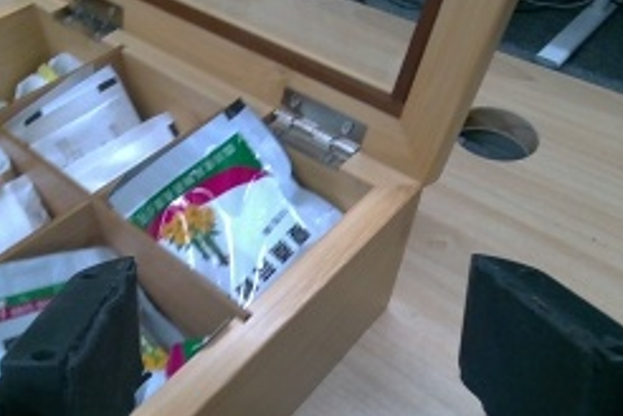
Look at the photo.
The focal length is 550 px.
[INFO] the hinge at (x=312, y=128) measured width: 2cm
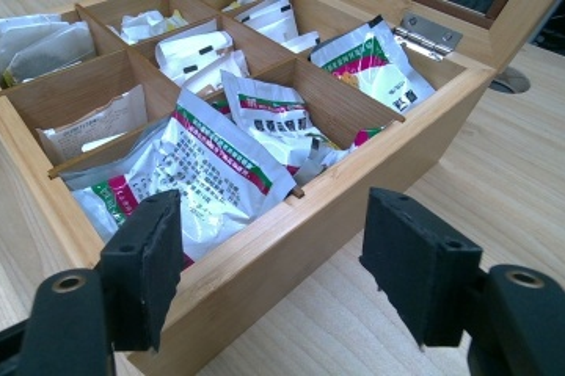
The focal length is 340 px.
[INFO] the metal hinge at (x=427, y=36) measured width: 2cm
